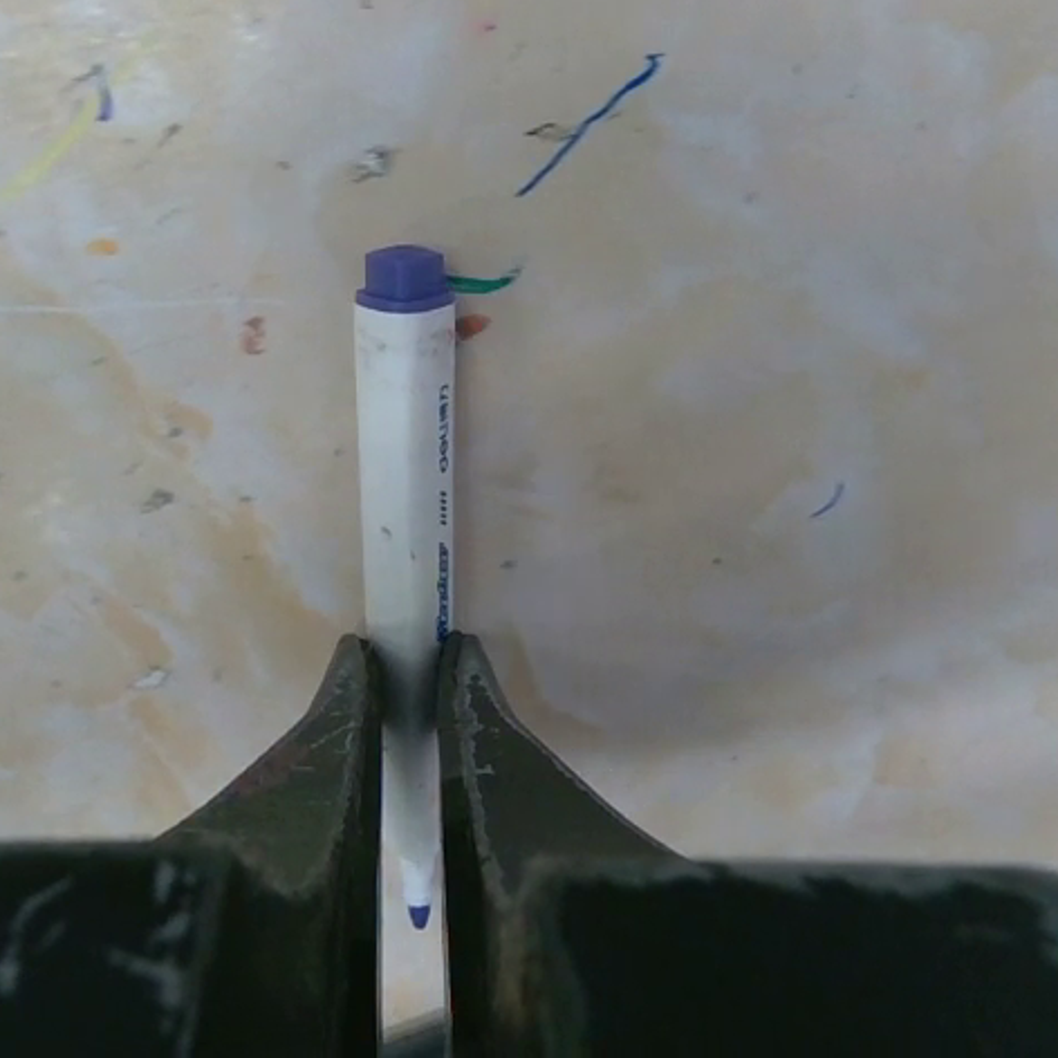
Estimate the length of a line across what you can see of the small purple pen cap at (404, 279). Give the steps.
True size ≈ 1.0 cm
Endpoints: (366, 279), (444, 279)
Size in pixels = 444 - 366 = 78 px
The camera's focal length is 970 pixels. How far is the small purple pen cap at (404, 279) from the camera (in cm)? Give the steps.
Distance = focal length × true size / size in pixels = 970 × 1.0 / 78 = 12.4 cm
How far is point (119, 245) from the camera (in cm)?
12.9
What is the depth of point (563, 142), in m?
0.13
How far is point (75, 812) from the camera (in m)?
0.16
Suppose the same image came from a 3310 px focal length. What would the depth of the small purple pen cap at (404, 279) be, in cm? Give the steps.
Distance = focal length × true size / size in pixels = 3310 × 1.0 / 78 = 42.4 cm
